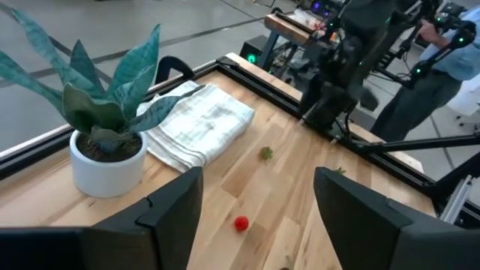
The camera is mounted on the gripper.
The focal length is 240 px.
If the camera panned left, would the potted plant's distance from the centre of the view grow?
no

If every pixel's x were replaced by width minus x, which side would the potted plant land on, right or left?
right

